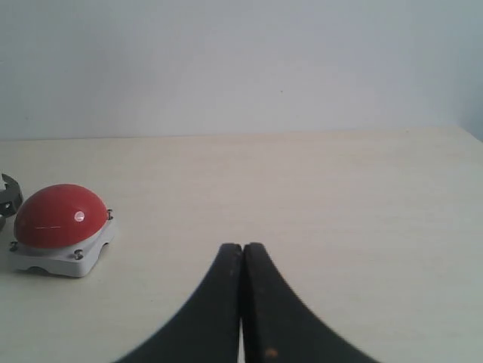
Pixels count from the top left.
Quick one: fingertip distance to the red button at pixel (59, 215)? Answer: 32.0 cm
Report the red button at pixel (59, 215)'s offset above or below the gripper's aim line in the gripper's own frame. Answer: down: 10.8 cm
